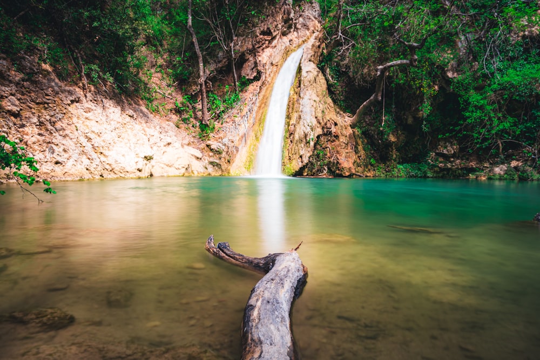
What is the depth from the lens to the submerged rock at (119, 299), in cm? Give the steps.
Edges: (105, 296), (133, 296)
Actual size across the line of sight ~ 19.1 cm
Size in the image = 133 - 105 = 28 px
Focal length ~ 280 px
Distance from the camera = focal length * actual size / size in the image = 280 * 19.1 / 28 = 191.0 cm
